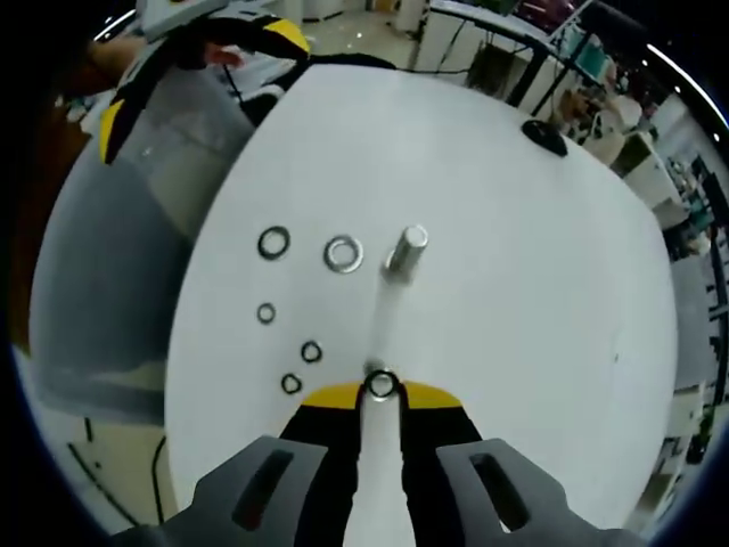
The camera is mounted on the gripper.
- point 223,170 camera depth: 26.1cm
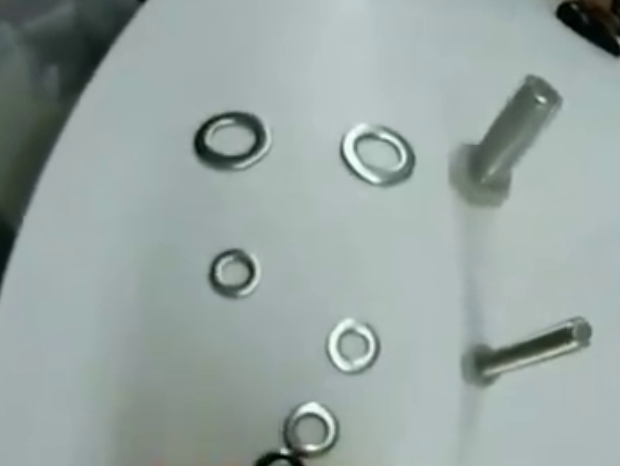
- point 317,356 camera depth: 12.8cm
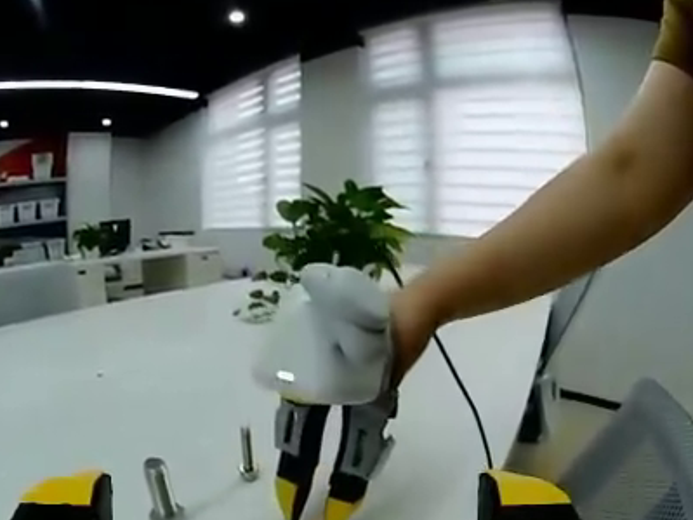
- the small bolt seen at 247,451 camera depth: 29.7cm
